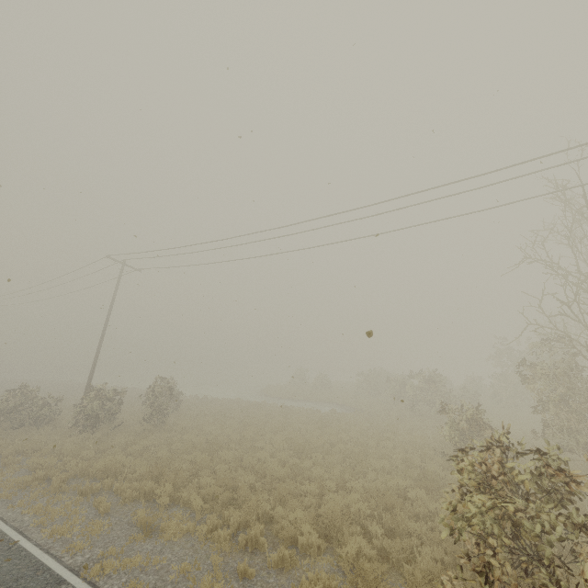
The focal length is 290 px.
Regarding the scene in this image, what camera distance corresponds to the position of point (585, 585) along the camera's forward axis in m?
3.92

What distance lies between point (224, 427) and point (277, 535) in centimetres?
1020

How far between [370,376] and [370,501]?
24141mm

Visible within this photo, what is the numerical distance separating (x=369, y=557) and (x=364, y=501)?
2.72 m

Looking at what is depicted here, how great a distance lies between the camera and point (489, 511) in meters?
5.20

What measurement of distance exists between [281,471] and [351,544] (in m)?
4.83

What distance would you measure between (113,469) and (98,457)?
3.53 meters

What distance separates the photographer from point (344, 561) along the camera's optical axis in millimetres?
6648

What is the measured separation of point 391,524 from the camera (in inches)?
309

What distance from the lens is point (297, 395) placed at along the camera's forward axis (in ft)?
108

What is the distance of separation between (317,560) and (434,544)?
295 cm

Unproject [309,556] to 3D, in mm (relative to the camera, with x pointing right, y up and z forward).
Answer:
(364, -6291, 7051)

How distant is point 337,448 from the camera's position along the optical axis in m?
14.0

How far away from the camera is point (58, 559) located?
22.4 feet

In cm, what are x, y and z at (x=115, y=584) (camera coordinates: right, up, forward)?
(-372, -605, 612)

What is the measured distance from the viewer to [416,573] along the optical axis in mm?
5684

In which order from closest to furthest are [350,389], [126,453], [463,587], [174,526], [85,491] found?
[463,587] < [174,526] < [85,491] < [126,453] < [350,389]

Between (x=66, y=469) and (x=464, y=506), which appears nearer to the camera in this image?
(x=464, y=506)

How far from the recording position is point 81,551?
23.2 ft

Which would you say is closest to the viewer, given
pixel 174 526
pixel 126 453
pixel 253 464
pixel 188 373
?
pixel 174 526

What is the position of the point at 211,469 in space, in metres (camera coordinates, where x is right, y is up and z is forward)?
(-3.33, -7.08, 11.89)

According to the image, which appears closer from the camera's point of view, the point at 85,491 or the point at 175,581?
the point at 175,581

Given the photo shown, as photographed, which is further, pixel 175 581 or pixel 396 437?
pixel 396 437
